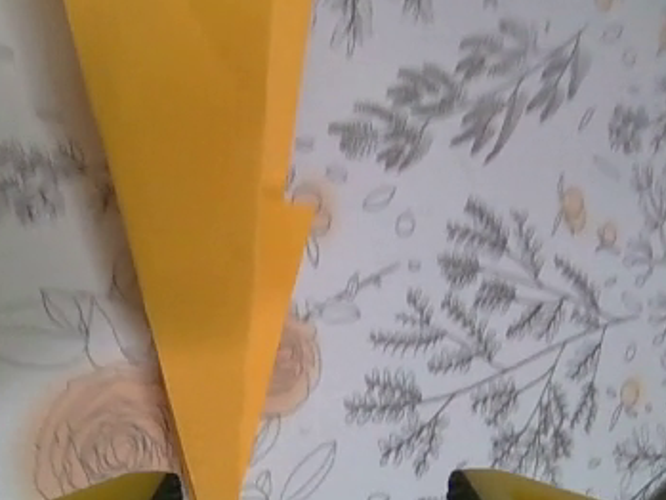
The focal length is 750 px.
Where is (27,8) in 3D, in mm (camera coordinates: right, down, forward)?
(-66, -52, 157)

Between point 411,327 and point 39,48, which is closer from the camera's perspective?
point 39,48

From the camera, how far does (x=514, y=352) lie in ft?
0.757

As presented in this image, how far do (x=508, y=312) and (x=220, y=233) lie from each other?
106mm

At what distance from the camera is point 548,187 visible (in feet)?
0.789

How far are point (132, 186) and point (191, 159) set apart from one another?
14 mm

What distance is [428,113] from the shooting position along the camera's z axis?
0.705ft

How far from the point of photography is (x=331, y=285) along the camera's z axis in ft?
0.643

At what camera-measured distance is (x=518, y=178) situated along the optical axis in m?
0.233

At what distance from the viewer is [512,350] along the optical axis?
0.756ft

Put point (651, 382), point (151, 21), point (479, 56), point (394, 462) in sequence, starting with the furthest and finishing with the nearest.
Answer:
point (651, 382) → point (479, 56) → point (394, 462) → point (151, 21)

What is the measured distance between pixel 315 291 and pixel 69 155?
0.230 feet

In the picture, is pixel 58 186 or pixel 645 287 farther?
pixel 645 287

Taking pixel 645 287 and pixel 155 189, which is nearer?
pixel 155 189

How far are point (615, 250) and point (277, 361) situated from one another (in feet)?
0.437

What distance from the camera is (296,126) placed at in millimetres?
191

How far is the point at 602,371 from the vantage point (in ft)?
0.827

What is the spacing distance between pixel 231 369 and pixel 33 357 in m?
0.043

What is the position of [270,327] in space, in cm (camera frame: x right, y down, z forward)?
(-1.5, 1.8, 17.6)

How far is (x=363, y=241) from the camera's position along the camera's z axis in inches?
7.96

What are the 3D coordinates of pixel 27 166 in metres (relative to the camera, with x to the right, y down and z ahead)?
(-0.066, -0.018, 0.156)

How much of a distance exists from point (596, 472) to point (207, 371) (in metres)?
0.149

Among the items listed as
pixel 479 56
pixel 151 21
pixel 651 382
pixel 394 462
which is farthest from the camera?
pixel 651 382
